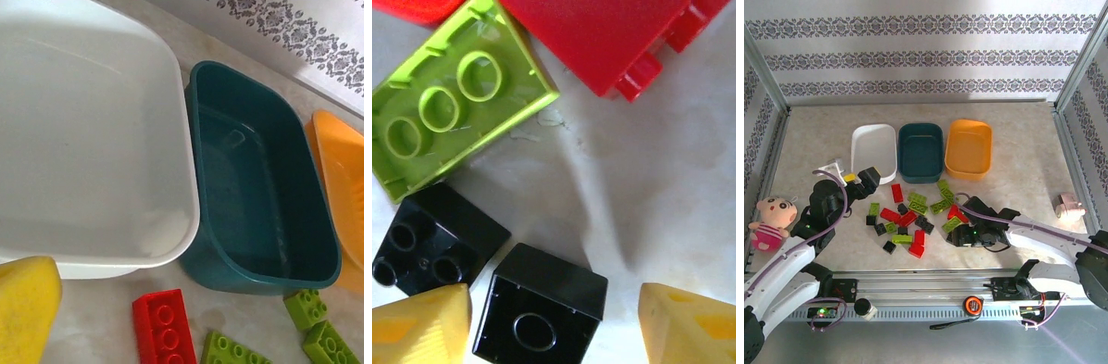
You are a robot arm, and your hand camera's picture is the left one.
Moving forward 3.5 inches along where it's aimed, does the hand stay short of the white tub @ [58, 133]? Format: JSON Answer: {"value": true}
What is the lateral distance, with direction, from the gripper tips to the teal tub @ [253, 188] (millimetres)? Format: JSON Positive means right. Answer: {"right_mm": 15}
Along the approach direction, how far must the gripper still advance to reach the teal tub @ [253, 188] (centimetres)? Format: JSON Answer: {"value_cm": 29.3}
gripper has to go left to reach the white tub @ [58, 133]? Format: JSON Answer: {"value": true}
